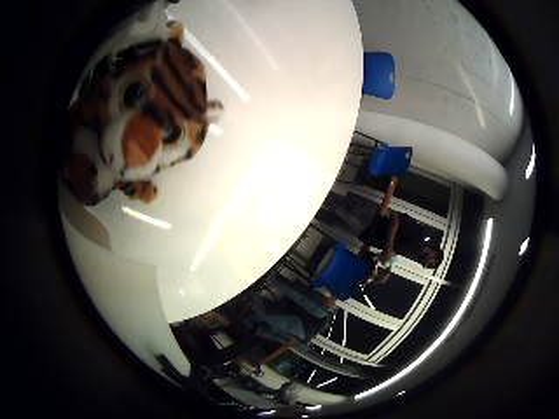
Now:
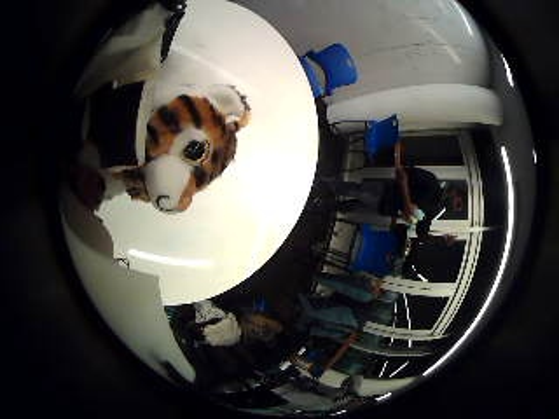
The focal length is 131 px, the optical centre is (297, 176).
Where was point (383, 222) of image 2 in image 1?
[354, 242]
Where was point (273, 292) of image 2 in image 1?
hidden
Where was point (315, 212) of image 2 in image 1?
hidden
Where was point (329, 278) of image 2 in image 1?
[288, 284]
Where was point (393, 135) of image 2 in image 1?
[403, 167]
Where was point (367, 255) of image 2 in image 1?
[333, 274]
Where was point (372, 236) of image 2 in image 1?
[344, 257]
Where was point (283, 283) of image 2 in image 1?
hidden
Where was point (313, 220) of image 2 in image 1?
hidden
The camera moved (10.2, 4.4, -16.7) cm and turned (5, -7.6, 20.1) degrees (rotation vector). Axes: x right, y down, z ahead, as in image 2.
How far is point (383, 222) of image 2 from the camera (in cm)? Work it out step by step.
Same point in image 1: (354, 242)
Lens distortion: too large to triangulate
Estimated depth ≈ 184.3 cm
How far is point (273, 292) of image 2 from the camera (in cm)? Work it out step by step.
Same point in image 1: hidden, so can't triangulate
Estimated depth ≈ 126.2 cm
